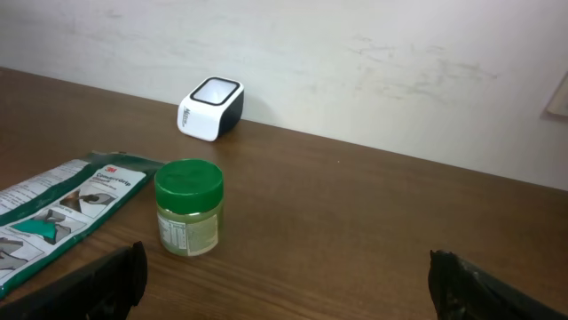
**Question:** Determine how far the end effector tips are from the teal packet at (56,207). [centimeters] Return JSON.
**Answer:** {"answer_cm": 33.2}

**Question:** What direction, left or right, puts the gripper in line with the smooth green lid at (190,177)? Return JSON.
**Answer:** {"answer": "left"}

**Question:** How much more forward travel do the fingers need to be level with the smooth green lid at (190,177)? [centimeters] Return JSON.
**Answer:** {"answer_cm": 17.8}

